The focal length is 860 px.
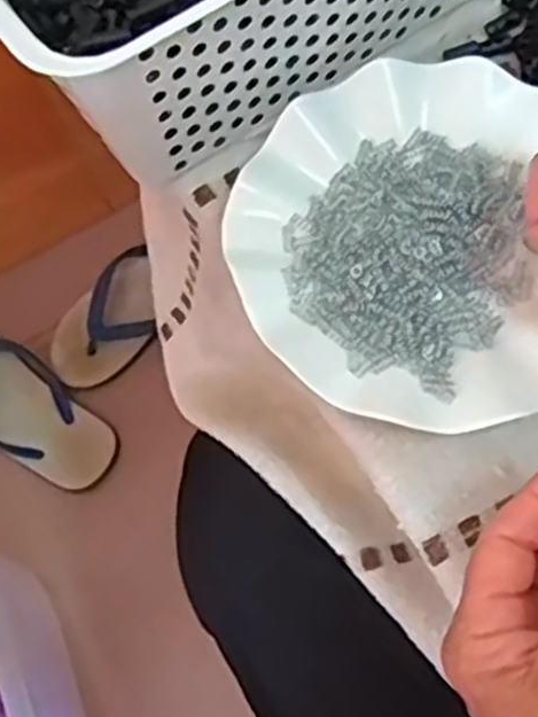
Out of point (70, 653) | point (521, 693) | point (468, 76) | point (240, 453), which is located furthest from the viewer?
point (70, 653)

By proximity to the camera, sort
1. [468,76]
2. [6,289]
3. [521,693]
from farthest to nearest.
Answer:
[6,289], [468,76], [521,693]

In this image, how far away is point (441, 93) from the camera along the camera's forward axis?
1.364 feet

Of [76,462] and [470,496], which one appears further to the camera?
[76,462]

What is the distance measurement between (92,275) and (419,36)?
22.84 inches

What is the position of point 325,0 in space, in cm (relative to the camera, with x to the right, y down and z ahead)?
(2.5, -15.9, 37.3)

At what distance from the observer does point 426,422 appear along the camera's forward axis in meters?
0.358

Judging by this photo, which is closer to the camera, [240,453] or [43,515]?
[240,453]

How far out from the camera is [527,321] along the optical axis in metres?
0.383

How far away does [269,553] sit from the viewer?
472 mm

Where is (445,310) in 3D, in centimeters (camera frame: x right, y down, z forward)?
(8.1, -2.2, 38.6)

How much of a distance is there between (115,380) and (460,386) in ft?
2.003

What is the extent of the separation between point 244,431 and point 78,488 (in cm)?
45.7

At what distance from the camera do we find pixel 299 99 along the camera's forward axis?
41.6cm

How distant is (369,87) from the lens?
419 millimetres

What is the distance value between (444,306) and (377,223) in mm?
52

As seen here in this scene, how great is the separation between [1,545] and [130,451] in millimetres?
148

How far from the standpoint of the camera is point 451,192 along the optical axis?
0.401m

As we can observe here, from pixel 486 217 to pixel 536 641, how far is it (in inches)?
7.62

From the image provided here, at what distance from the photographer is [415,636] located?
41.8cm

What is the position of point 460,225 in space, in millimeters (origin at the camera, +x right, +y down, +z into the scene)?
(90, -62, 394)

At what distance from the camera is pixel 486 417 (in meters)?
0.359

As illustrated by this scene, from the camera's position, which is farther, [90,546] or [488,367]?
[90,546]
